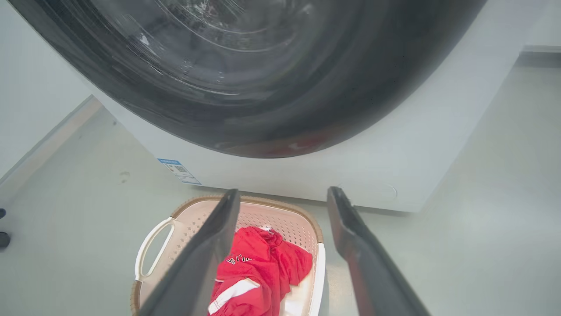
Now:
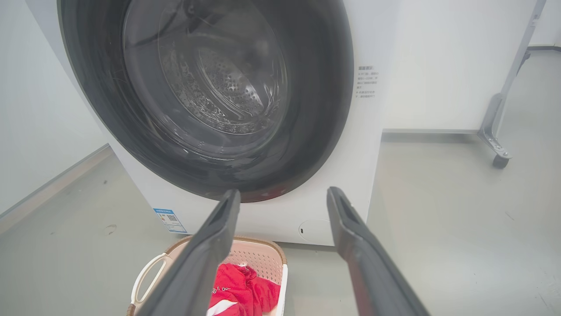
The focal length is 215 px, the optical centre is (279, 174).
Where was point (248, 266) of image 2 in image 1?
[272, 229]
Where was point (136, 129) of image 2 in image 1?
[88, 50]
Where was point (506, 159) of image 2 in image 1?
out of view
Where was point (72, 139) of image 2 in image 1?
[71, 73]
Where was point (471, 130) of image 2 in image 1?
out of view
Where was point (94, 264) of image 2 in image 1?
[109, 217]
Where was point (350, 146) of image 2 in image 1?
[463, 67]
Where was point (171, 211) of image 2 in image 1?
[177, 162]
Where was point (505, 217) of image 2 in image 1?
out of view
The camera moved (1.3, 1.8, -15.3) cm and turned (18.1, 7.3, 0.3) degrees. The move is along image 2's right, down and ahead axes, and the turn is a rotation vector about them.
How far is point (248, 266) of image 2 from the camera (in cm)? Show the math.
In image 1: (272, 229)
Lens distortion: small
With the camera's turn undone = (272, 229) rotated by (-18.1, -7.3, -0.3) degrees = (241, 312)
Disparity in y = 312 − 266 = 46 px
Pixels from centre = 312 − 174 = 138 px
Depth = (focal length × move down − pixels from centre × move ahead) ÷ disparity = (215 × 1.8 − 138 × (-15.3)) ÷ 46 = (387 − (-2111.4)) ÷ 46 = 2498.4 ÷ 46 = 54.3 cm
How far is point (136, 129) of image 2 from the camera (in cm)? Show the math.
In image 1: (88, 50)
Lens distortion: too large to triangulate
Depth ≈ 39.1 cm
